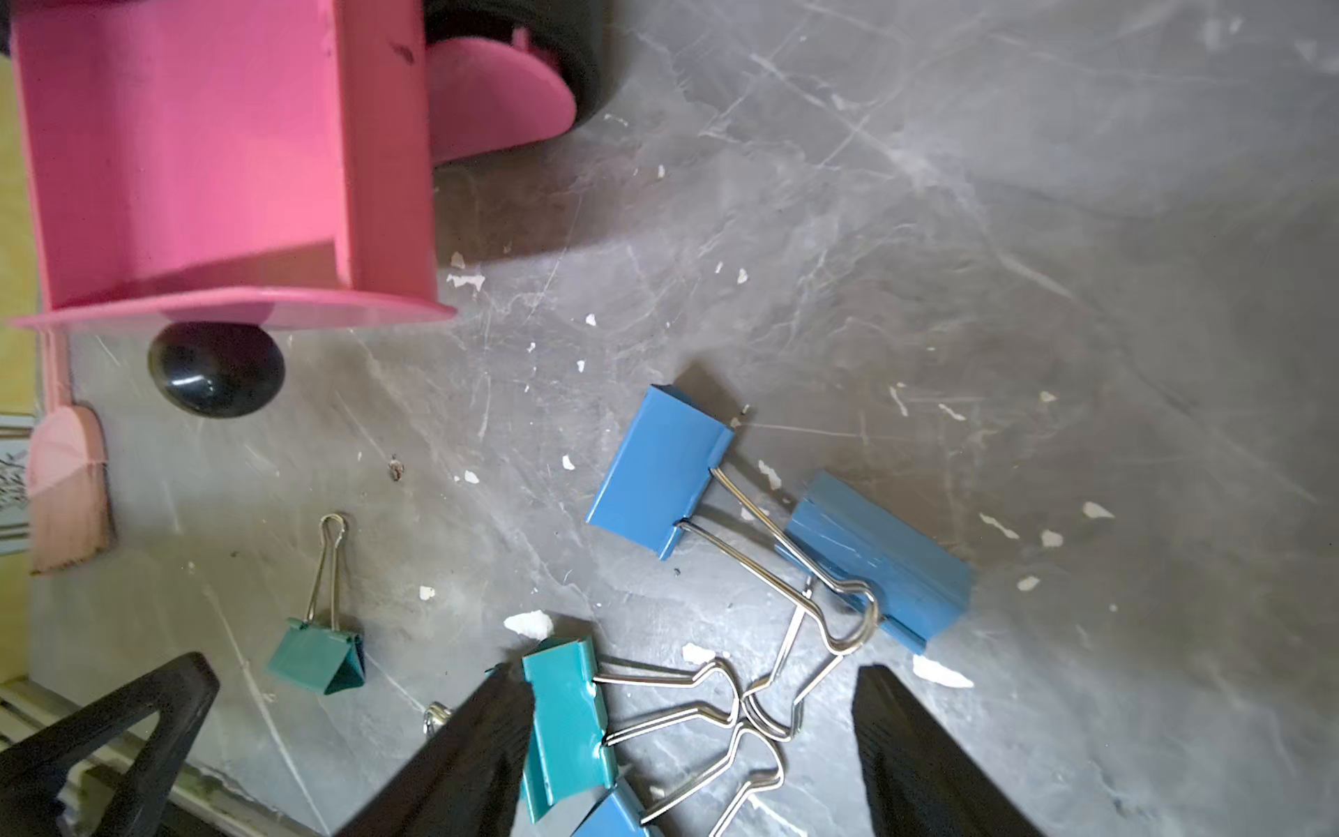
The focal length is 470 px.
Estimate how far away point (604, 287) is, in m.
0.192
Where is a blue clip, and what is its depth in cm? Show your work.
Pixel: (676, 443)
Edges: (627, 538), (694, 406)
Apparent span = sqrt((694 - 627)^2 + (538 - 406)^2) = 148 px
Real span: about 5.1 cm
Distance from the camera = focal length * real span / apparent span = 470 * 5.1 / 148 = 16.2 cm
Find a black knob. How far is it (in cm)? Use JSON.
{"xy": [216, 364], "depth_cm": 14.0}
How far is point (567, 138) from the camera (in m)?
0.199
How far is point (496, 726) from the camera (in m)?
0.081
